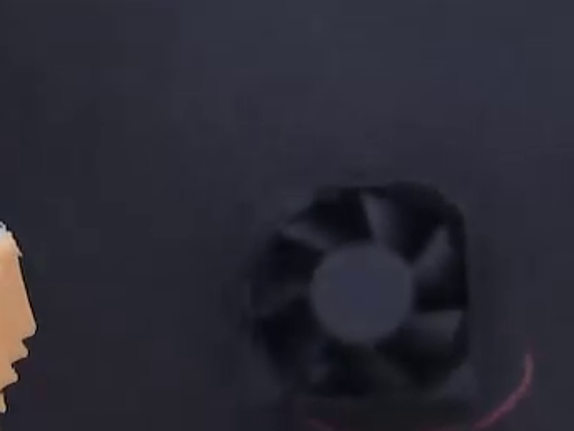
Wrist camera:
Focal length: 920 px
I'm about to grab the fan. How wide is it? Give it in metres.
=> About 0.091 metres across.
